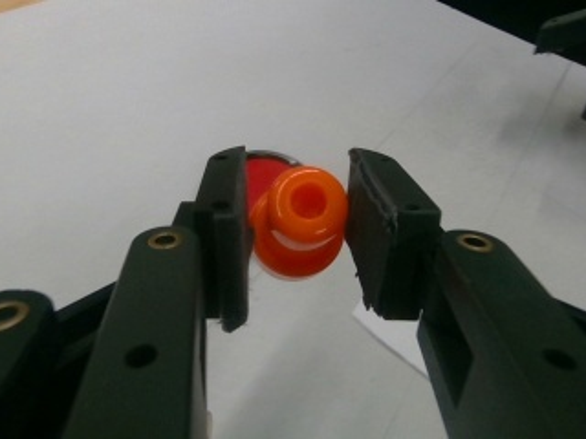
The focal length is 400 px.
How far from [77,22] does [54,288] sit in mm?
239

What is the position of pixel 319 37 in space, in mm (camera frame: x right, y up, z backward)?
(25, 172, -377)

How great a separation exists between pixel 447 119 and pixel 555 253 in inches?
5.27

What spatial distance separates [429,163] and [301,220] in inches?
8.83

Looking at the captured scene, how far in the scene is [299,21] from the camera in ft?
1.275

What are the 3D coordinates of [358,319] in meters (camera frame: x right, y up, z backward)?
(0.033, -0.052, -0.208)

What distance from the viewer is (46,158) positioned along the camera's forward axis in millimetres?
226

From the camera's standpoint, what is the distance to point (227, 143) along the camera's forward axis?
0.265 meters

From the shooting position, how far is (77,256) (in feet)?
0.638

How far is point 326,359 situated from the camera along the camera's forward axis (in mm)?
192

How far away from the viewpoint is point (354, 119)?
310 mm

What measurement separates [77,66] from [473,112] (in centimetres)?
32.2

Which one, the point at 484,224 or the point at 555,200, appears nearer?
the point at 484,224

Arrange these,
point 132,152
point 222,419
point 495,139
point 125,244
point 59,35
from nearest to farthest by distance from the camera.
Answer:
point 222,419 → point 125,244 → point 132,152 → point 59,35 → point 495,139

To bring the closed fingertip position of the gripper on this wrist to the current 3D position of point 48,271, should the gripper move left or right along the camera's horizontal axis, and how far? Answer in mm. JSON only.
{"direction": "left", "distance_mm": 118}

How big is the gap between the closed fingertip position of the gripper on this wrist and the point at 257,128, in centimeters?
18.5

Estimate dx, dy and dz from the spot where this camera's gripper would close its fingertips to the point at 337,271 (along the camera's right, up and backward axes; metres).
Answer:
(0.026, -0.034, -0.116)

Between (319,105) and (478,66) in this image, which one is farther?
(478,66)

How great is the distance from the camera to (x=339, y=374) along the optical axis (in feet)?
0.620

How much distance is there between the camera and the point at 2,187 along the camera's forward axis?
0.208 metres

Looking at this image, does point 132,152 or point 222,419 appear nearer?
point 222,419

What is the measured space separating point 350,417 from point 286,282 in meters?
0.071

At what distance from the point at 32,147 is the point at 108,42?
0.401 ft

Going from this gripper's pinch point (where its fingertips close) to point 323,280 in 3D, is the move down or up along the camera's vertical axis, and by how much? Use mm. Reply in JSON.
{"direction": "down", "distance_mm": 38}

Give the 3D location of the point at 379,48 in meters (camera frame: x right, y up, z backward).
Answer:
(0.084, 0.166, -0.388)

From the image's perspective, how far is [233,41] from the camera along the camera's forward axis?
0.342 metres

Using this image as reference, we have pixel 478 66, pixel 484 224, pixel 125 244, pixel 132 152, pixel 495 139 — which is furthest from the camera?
pixel 478 66
